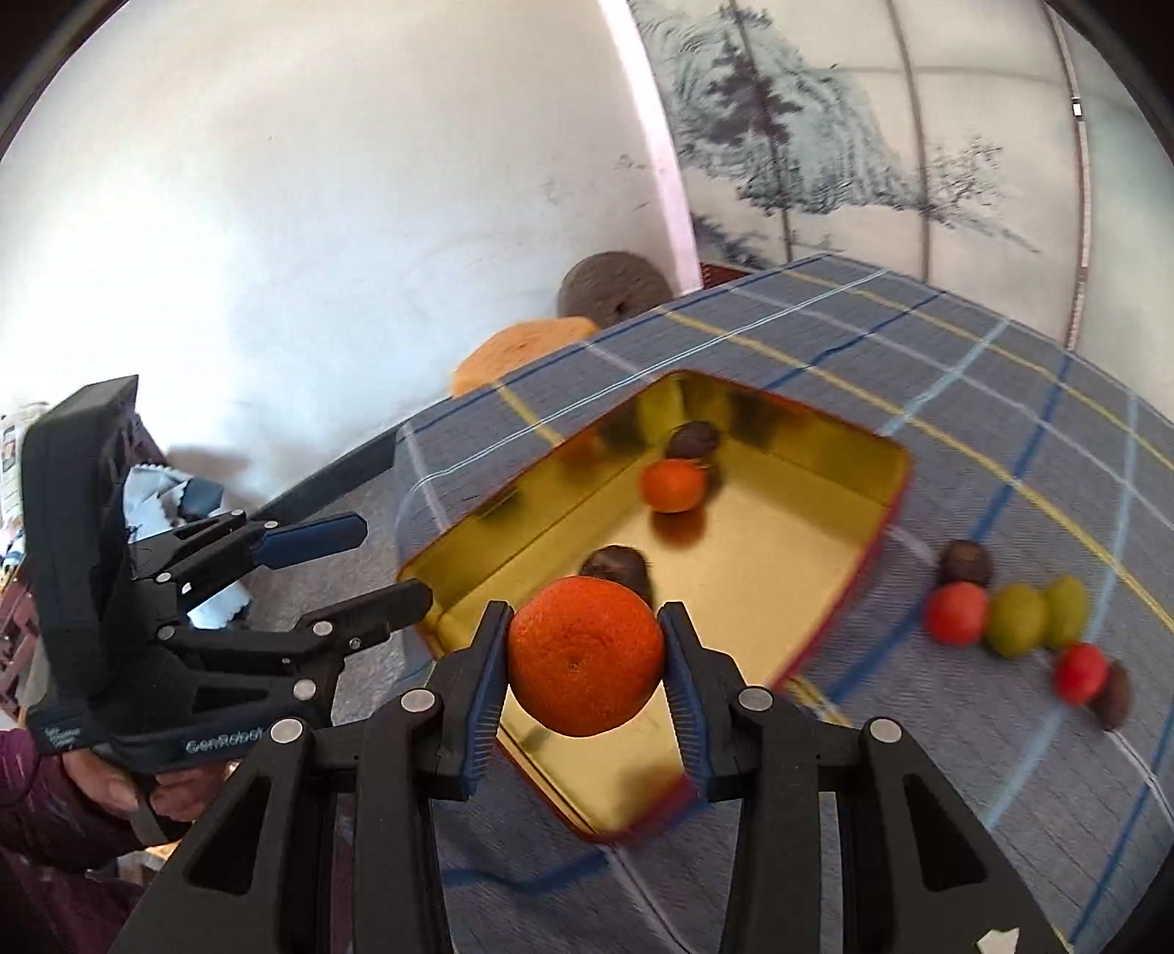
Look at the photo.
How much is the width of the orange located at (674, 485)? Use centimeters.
Around 3.9 cm

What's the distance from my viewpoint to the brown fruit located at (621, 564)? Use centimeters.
Around 22.1 cm

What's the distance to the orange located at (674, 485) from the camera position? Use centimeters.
Around 25.0 cm

